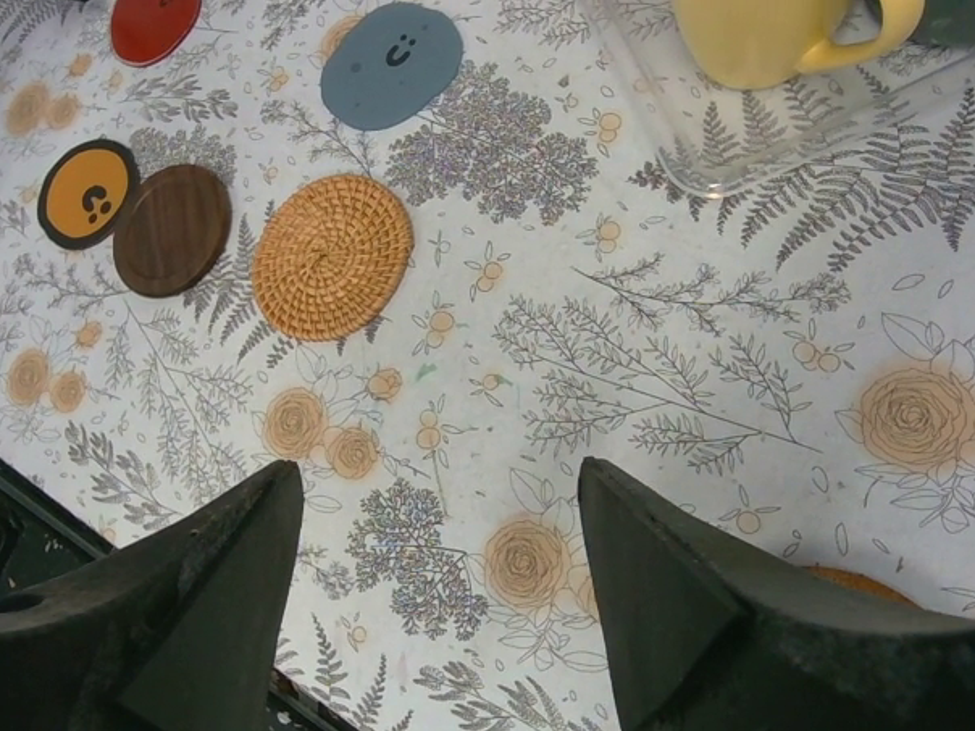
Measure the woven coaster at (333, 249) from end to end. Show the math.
Physical size ≈ 9.9 cm
Endpoints: (279, 330), (382, 185)
Size in pixels = √((382 - 279)² + (330 - 185)²) = 178 px
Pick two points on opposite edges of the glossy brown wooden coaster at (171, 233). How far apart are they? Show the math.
Physical size ≈ 8.9 cm
Endpoints: (141, 294), (204, 169)
Size in pixels = √((204 - 141)² + (294 - 169)²) = 140 px
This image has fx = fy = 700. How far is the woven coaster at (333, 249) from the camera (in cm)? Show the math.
Depth = focal length · physical size / size in pixels = 700 · 9.9 / 178 = 38.9 cm
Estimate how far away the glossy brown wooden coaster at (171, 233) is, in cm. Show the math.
Depth = focal length · physical size / size in pixels = 700 · 8.9 / 140 = 44.5 cm
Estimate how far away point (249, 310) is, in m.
0.41
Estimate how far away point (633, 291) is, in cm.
33.1
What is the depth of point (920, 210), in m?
0.29
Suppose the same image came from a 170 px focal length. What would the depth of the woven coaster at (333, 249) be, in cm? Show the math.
Depth = focal length · physical size / size in pixels = 170 · 9.9 / 178 = 9.5 cm
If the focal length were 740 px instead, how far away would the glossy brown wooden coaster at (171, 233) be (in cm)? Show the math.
Depth = focal length · physical size / size in pixels = 740 · 8.9 / 140 = 47.0 cm
